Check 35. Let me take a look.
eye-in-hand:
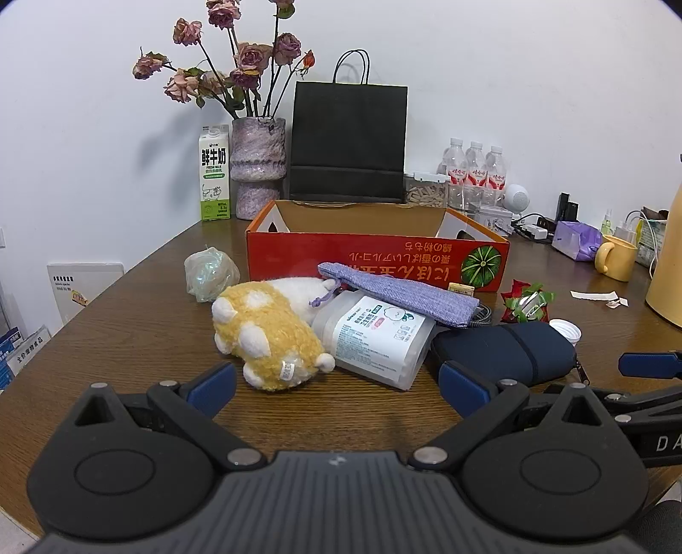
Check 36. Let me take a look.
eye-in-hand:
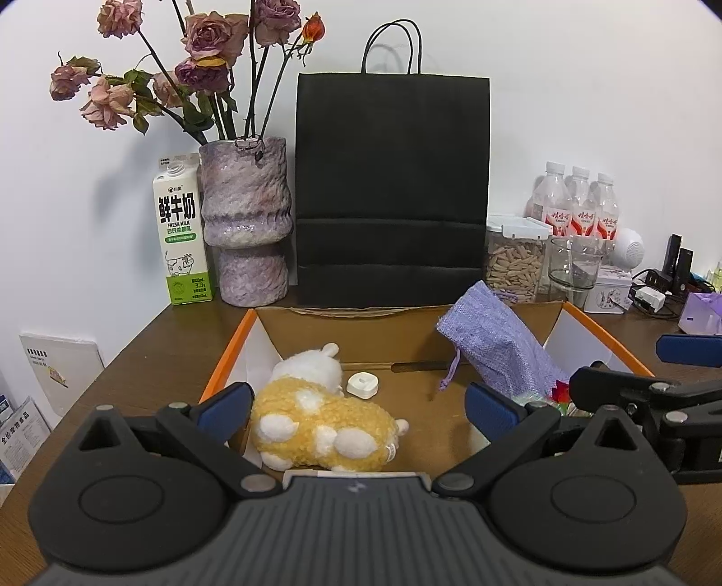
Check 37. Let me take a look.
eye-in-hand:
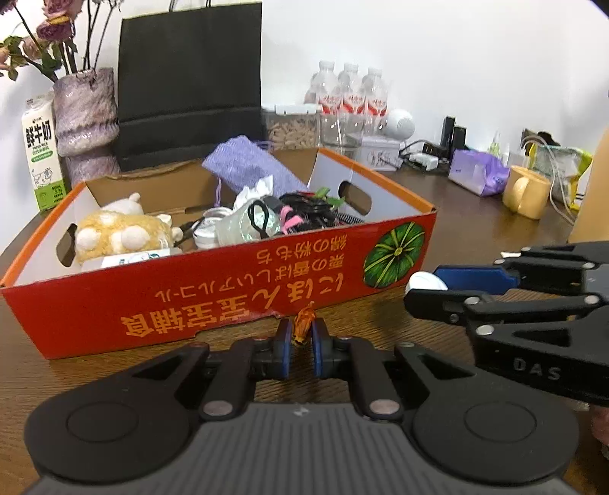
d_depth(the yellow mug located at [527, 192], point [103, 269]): 10.3 inches
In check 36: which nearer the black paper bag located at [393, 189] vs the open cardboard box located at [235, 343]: The open cardboard box
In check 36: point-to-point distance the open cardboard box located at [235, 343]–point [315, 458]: 4.3 inches
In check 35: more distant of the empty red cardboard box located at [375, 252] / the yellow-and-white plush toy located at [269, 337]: The empty red cardboard box
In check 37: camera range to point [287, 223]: 8.7 inches
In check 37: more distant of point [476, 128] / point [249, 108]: Point [476, 128]
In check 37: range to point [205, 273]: 6.1 inches
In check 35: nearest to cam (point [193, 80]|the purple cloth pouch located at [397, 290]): The purple cloth pouch located at [397, 290]
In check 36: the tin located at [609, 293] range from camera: 17.3 inches
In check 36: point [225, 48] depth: 10.5 inches
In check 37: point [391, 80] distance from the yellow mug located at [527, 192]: 16.9 inches
